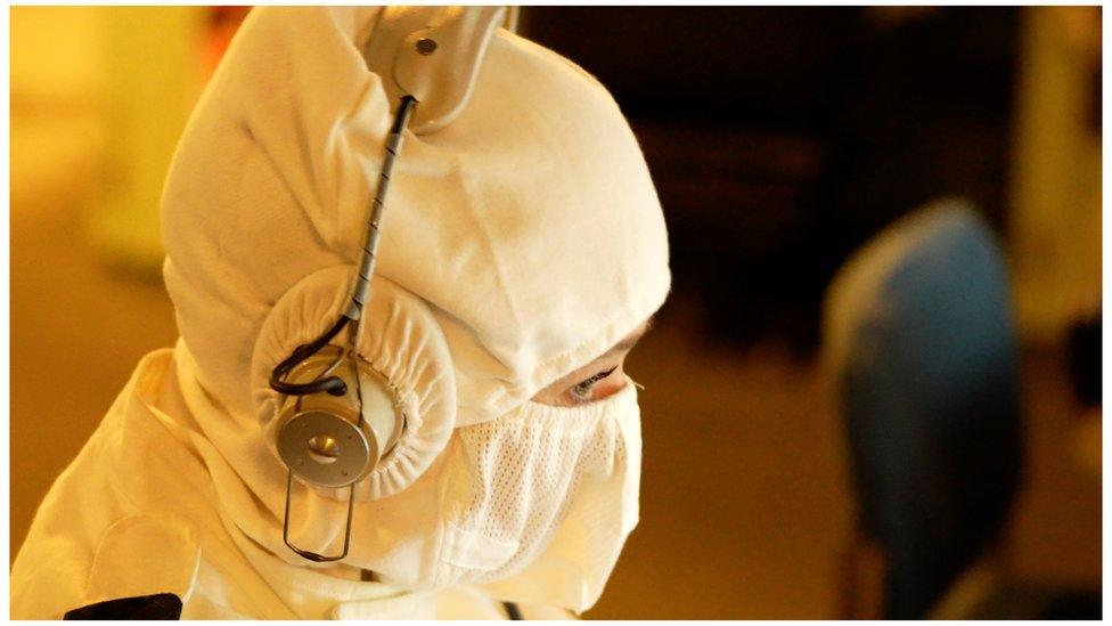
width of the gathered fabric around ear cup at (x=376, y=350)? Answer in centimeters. 8.7cm.
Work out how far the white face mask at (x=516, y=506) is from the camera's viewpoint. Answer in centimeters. 89.6cm.
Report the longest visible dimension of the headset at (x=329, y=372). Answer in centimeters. 22.2cm.
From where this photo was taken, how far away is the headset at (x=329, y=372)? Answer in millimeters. 807mm.
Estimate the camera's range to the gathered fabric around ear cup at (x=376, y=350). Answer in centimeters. 81.8cm.
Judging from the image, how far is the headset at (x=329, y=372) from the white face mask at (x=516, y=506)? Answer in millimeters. 129mm.
